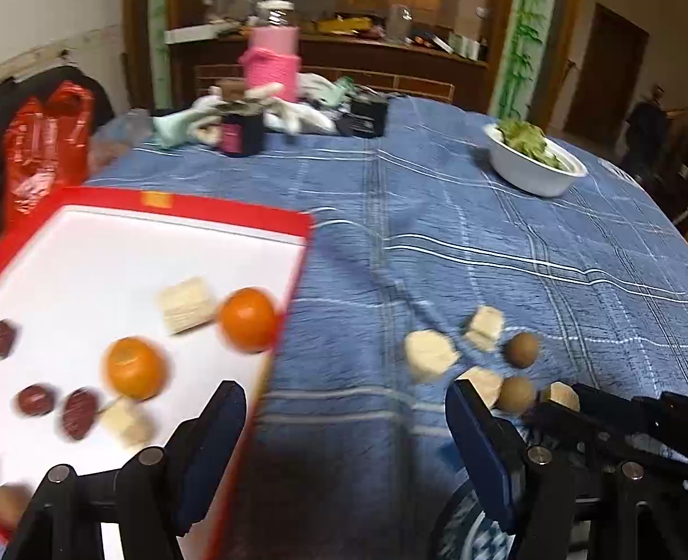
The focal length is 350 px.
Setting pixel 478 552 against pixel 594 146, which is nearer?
pixel 478 552

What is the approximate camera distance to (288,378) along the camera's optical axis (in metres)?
0.184

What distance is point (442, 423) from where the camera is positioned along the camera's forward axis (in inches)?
6.70

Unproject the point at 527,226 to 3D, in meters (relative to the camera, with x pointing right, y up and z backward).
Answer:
(0.191, 0.057, -0.326)

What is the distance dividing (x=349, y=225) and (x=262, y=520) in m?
0.202

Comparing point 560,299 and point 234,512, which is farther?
point 560,299

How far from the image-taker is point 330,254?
257mm

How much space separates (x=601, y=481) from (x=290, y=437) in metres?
0.138

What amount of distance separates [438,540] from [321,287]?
171 millimetres

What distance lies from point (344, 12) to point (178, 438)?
145.5 cm

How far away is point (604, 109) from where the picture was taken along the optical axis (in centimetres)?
320.6

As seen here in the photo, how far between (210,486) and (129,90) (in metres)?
1.884

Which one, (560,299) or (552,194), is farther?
(552,194)

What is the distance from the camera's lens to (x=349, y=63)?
3.415 ft

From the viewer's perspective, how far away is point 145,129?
0.909m

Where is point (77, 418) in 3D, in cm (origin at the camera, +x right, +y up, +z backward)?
(-13.4, -6.8, -12.8)

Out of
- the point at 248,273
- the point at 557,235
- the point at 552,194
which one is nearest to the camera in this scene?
the point at 248,273

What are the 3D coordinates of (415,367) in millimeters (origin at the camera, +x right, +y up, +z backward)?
(38, -46, -180)

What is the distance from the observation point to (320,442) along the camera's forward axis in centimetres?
15.8

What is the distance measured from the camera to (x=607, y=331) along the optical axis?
0.231m

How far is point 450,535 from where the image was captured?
125 mm

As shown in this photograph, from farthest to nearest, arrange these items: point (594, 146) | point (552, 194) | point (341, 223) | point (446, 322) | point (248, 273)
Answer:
point (594, 146)
point (552, 194)
point (341, 223)
point (248, 273)
point (446, 322)

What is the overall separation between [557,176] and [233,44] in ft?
3.922
